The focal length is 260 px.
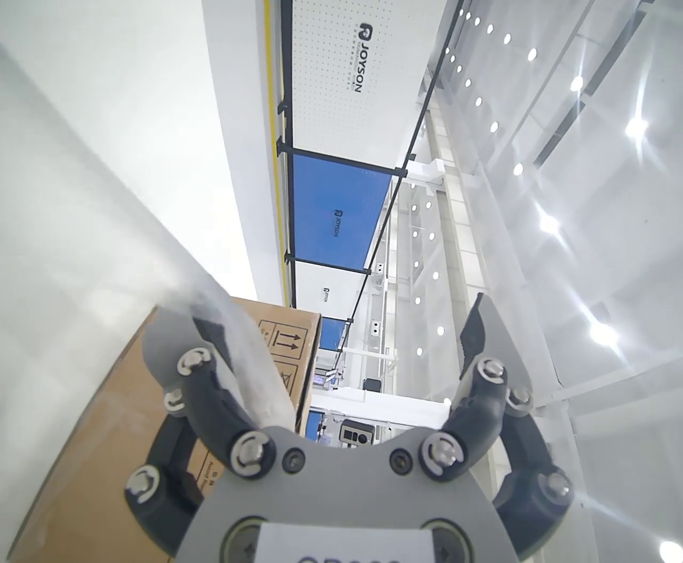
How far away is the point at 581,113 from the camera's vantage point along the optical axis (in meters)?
4.212

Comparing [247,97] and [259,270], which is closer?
[247,97]

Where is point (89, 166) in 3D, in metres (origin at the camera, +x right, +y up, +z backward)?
(-0.167, 0.074, -0.153)

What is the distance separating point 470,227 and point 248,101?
6413 millimetres

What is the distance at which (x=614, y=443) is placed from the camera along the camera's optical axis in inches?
128.59

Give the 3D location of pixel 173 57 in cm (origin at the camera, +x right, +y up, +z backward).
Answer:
(-14.6, 18.7, -19.7)

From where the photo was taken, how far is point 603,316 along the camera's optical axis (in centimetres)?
375.7

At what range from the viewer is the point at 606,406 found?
3.478 meters

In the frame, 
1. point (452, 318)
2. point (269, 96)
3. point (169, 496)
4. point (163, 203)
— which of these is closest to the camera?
point (169, 496)

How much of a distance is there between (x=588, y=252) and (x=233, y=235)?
5.581 m

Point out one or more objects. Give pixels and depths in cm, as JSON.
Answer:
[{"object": "box", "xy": [106, 417], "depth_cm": 18.0}]

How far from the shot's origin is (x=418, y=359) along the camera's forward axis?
695.9 centimetres

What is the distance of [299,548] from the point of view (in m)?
0.044

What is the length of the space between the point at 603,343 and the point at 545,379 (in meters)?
1.234

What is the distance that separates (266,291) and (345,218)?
3.962ft

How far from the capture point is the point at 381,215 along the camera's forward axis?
270.8 cm

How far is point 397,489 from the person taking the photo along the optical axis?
2.14 inches

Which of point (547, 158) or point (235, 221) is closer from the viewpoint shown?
point (235, 221)
